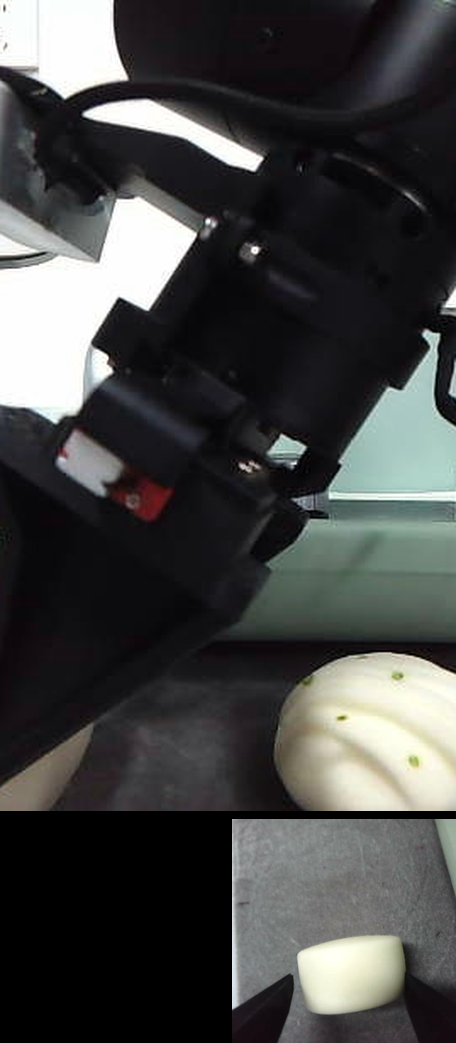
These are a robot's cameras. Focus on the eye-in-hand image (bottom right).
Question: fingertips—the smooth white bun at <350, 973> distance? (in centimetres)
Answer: 2.5

